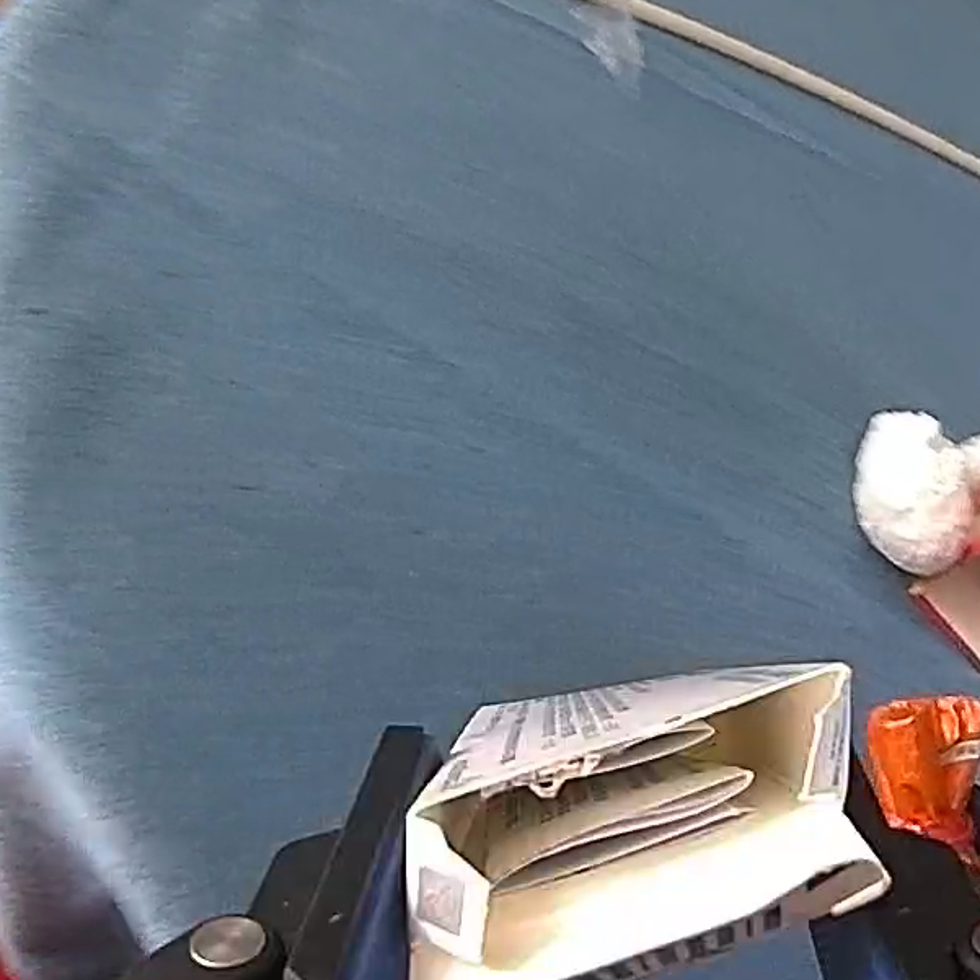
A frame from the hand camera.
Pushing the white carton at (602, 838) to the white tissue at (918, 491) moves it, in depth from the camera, farther
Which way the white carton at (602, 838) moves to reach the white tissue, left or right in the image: right.
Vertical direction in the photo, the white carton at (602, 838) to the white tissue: up.
